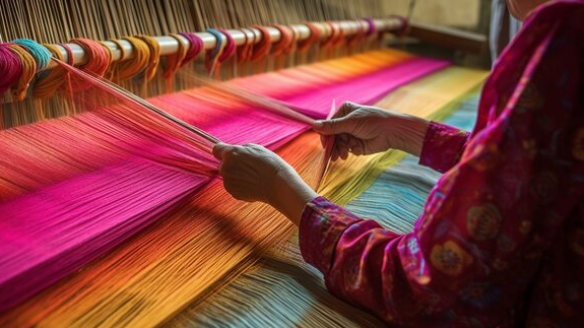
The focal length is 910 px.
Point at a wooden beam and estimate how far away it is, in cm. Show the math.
Pixel: (449, 38)
Edge pixels: (409, 29), (485, 45)
Apparent size = √((485 − 409)² + (45 − 29)²) = 78 px
Physical size ≈ 26.6 cm
Depth = focal length × physical size / apparent size = 910 × 26.6 / 78 = 310.3 cm
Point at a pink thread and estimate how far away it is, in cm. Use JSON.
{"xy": [3, 69], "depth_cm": 152.8}
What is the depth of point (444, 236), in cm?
132.7
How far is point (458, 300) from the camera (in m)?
1.34
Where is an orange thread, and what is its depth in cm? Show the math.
Pixel: (24, 71)
Edge pixels: (22, 99), (23, 48)
Apparent size = √((23 − 22)² + (99 − 48)²) = 51 px
Physical size ≈ 8.7 cm
Depth = focal length × physical size / apparent size = 910 × 8.7 / 51 = 155.2 cm
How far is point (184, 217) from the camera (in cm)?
154.0
